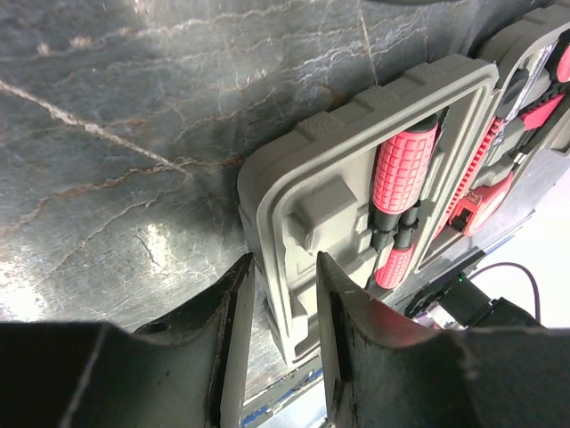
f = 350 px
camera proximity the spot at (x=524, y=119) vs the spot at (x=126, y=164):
The spot at (x=126, y=164).
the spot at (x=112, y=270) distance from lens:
0.123 m.
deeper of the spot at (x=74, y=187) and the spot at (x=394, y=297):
The spot at (x=394, y=297).
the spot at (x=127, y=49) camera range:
0.080 m.
